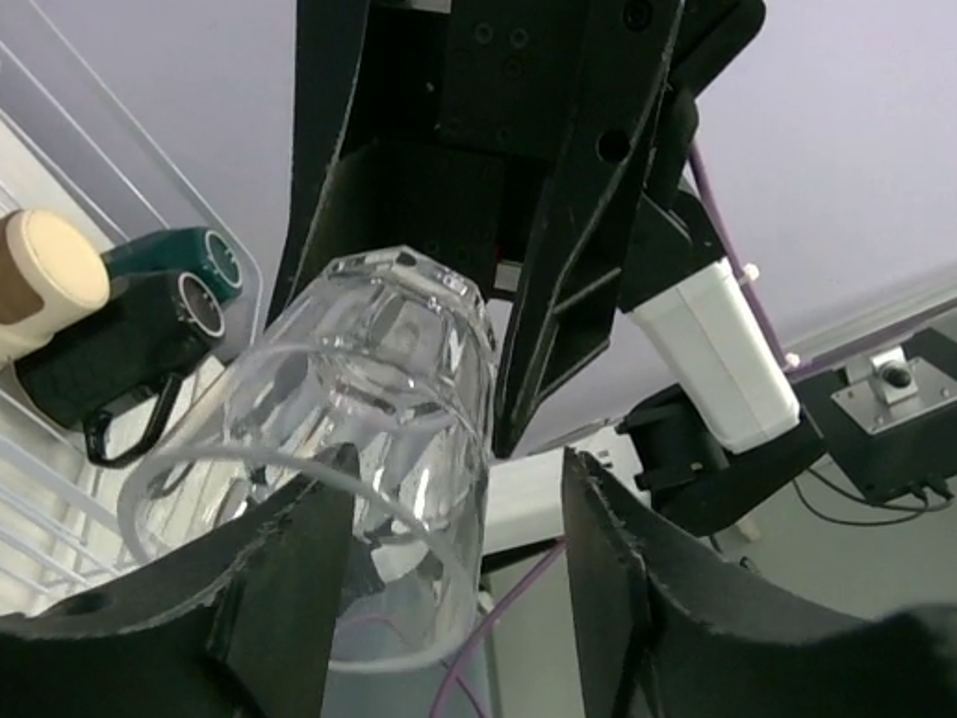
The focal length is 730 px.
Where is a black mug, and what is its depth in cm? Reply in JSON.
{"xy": [128, 355], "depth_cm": 44.9}
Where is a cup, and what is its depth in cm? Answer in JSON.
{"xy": [197, 251], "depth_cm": 52.2}
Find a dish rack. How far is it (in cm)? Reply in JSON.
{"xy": [0, 512], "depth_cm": 42.3}
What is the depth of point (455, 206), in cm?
21.9
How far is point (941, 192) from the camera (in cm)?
73.9
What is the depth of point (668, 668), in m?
0.073
